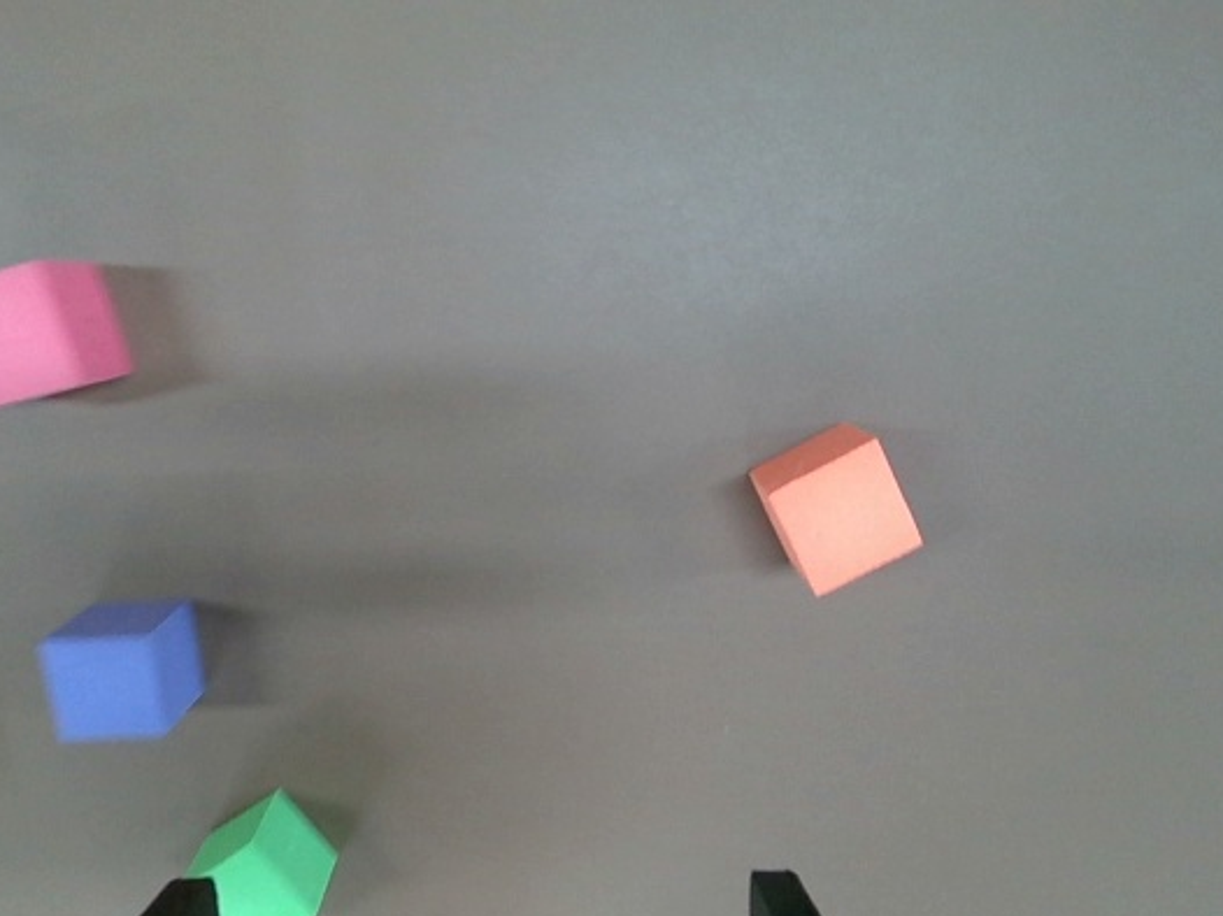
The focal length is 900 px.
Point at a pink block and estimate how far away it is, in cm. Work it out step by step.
Pixel: (31, 331)
Edge pixels: (11, 269), (45, 397)
Size in pixels = sqrt((45 - 11)^2 + (397 - 269)^2) = 132 px
Actual size: about 6.1 cm
Distance = focal length * actual size / size in pixels = 900 * 6.1 / 132 = 41.6 cm
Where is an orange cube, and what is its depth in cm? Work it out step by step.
Pixel: (831, 494)
Edge pixels: (805, 443), (869, 569)
Size in pixels = sqrt((869 - 805)^2 + (569 - 443)^2) = 141 px
Actual size: about 7.5 cm
Distance = focal length * actual size / size in pixels = 900 * 7.5 / 141 = 47.9 cm
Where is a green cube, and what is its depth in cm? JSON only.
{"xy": [268, 861], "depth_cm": 51.8}
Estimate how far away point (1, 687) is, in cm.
55.1
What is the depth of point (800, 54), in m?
0.45
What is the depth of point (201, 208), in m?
0.47
